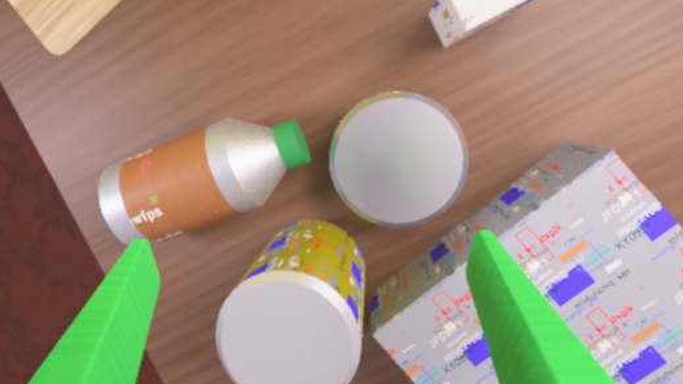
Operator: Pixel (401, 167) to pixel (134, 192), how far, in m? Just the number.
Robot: 0.164
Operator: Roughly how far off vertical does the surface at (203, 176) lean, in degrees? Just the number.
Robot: 87
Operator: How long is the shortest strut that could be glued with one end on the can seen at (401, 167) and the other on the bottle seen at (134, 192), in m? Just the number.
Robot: 0.013
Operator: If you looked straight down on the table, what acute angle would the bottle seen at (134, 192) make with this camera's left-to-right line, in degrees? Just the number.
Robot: 21
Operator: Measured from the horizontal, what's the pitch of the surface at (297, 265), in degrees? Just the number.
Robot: 89
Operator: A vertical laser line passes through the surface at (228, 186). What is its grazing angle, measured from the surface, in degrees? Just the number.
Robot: 72
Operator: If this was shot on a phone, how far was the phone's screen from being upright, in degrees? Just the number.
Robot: 78
